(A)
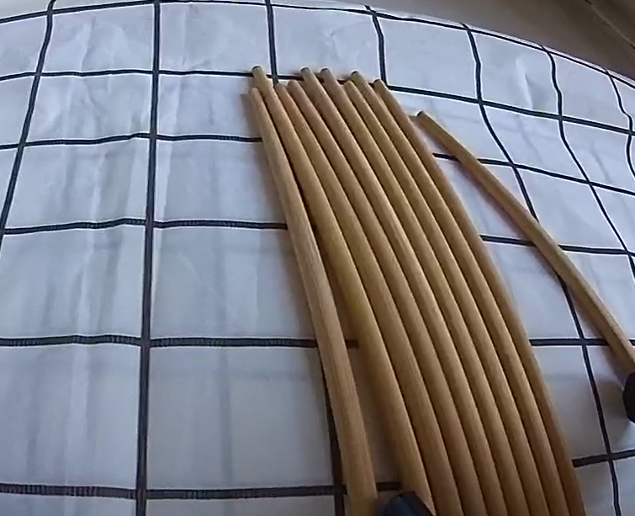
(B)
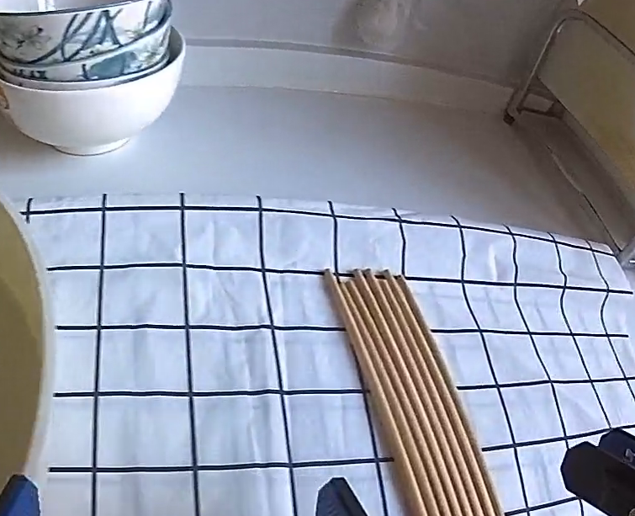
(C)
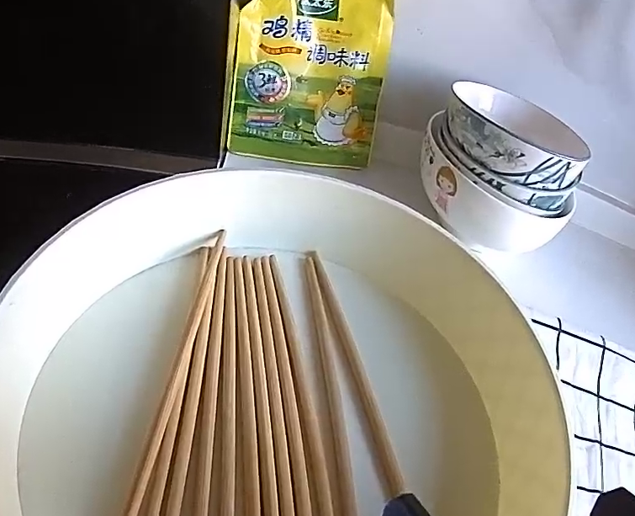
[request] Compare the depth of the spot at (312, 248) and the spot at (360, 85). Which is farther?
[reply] The spot at (360, 85).
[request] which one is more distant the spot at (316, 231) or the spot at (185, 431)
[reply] The spot at (316, 231).
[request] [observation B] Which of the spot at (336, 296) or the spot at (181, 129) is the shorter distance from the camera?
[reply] The spot at (336, 296).
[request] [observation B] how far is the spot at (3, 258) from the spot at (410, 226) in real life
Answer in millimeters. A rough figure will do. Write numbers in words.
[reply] Two hundred forty-seven millimetres.
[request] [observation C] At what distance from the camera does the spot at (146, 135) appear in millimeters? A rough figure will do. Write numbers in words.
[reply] Three hundred ninety-one millimetres.
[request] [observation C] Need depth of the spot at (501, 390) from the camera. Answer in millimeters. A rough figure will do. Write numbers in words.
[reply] Two hundred eighty-five millimetres.
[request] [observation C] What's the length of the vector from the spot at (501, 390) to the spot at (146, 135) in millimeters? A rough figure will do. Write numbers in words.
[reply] Three hundred seventeen millimetres.
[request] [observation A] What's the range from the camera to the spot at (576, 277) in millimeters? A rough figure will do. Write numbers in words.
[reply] One hundred seventy-four millimetres.
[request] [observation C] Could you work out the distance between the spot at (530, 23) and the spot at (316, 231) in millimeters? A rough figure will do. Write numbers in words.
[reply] Two hundred seventy-seven millimetres.
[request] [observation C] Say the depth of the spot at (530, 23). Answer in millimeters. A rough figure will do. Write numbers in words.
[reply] Three hundred eighty-nine millimetres.
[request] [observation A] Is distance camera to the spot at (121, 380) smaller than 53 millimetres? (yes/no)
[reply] No.
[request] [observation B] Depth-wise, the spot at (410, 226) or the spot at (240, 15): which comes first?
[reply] The spot at (410, 226).
